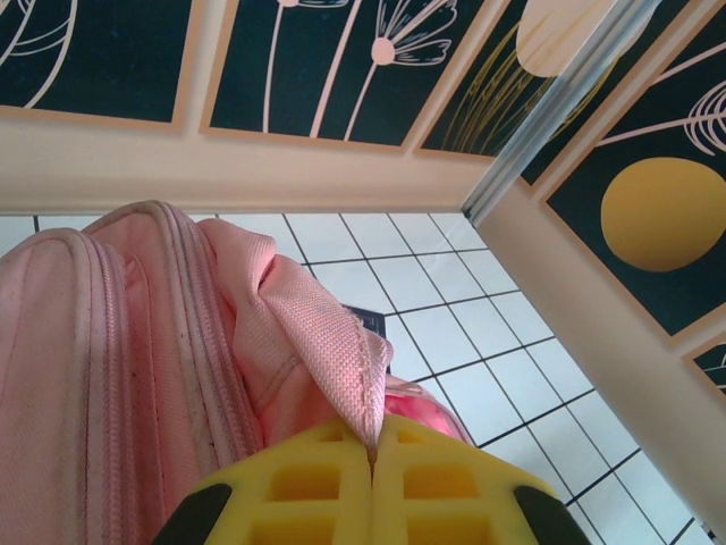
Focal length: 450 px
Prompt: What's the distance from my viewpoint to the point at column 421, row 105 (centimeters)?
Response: 66.5

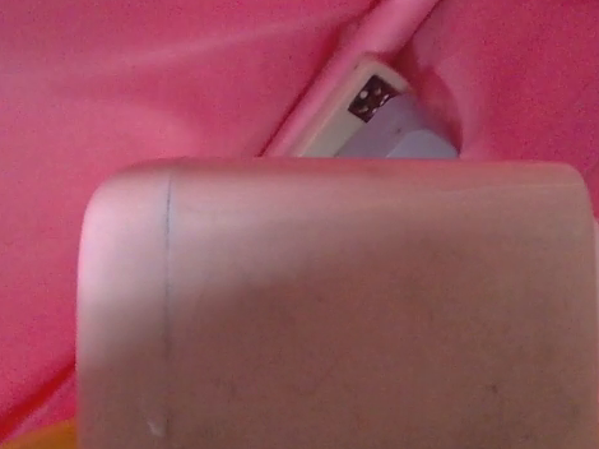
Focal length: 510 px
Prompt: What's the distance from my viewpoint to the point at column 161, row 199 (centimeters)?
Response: 5.9

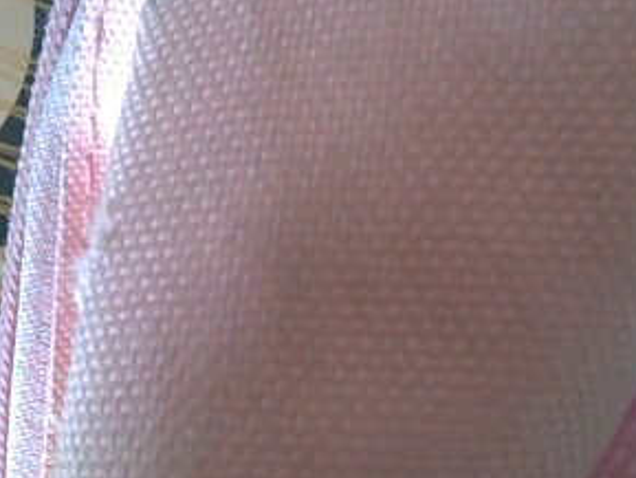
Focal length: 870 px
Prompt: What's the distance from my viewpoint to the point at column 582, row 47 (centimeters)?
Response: 5.8

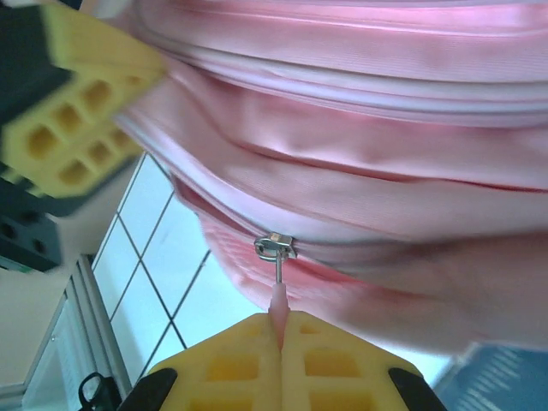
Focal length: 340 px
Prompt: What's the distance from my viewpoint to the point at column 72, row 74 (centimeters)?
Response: 10.0

